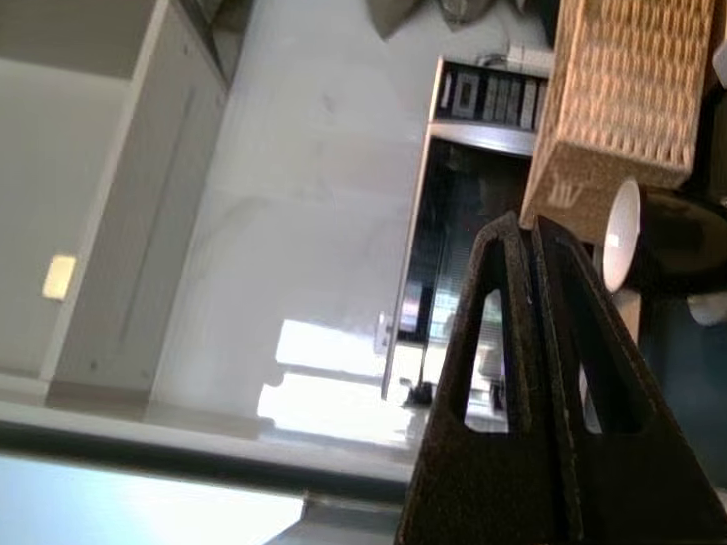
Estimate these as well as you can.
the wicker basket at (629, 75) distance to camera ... 61.2 cm
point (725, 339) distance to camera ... 50.1 cm
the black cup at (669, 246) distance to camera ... 47.2 cm
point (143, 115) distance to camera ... 117.1 cm
